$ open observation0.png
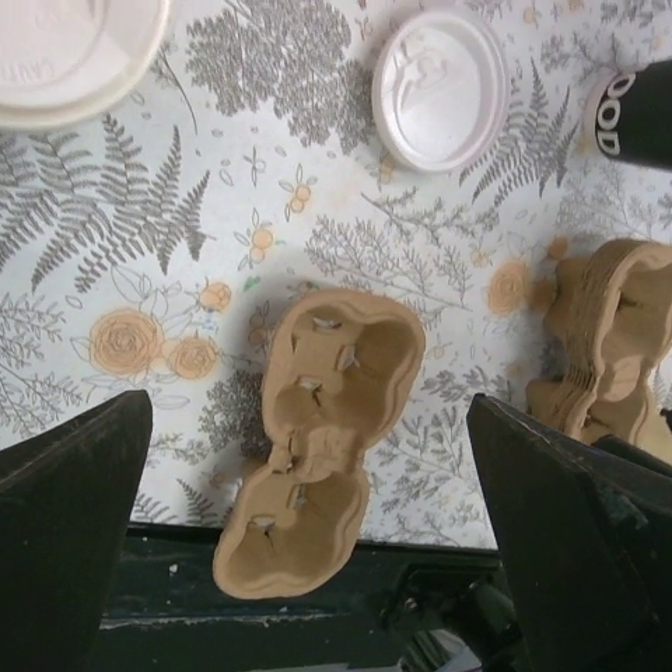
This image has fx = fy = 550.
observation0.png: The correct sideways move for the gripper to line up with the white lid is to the right.
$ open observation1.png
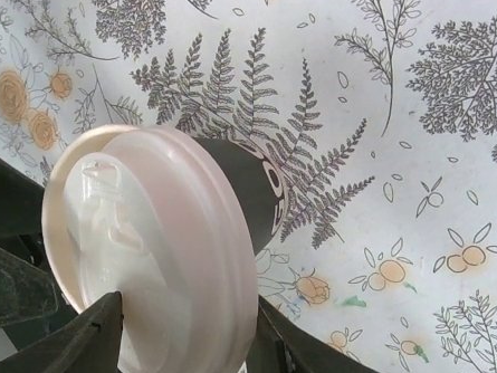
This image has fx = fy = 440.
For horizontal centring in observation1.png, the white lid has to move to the right.
